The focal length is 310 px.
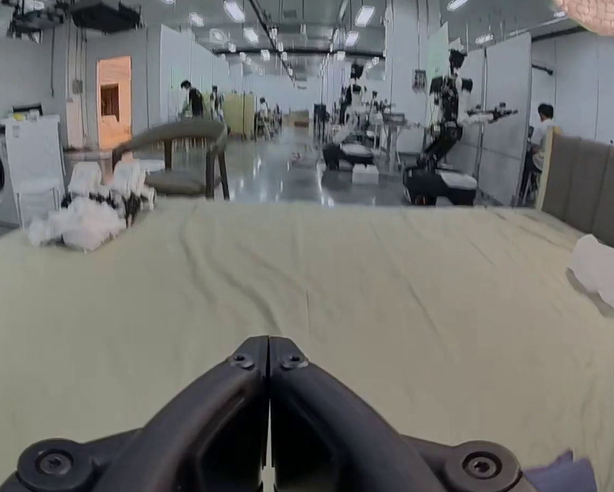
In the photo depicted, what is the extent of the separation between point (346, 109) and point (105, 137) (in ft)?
19.094

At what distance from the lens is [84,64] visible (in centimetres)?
517.1

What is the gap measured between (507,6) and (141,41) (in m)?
9.278

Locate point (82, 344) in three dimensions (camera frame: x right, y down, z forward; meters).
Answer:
(-0.329, 0.162, 0.364)

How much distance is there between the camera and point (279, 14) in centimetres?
634.3

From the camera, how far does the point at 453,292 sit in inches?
22.92

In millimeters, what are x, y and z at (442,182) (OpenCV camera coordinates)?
(1226, -536, 2562)

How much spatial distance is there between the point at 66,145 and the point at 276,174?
5.562 m

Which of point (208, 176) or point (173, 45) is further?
point (173, 45)

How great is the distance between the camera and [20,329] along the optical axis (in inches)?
13.70

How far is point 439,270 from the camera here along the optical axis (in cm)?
66.4

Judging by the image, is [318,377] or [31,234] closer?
[318,377]

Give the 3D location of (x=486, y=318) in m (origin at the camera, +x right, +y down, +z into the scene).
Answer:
(0.331, 0.140, 0.499)

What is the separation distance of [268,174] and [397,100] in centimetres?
332.3

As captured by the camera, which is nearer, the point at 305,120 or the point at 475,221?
the point at 475,221

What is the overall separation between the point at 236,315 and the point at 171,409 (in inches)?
17.12

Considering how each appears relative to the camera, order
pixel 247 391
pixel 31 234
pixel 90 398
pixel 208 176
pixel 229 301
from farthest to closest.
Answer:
1. pixel 208 176
2. pixel 31 234
3. pixel 229 301
4. pixel 90 398
5. pixel 247 391

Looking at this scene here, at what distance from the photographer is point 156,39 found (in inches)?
206.80

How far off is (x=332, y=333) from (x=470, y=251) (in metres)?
0.518

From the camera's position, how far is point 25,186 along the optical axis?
1.235 metres

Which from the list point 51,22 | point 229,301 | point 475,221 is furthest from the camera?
point 51,22

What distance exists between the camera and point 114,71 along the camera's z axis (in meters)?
5.438

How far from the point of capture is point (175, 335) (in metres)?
0.424
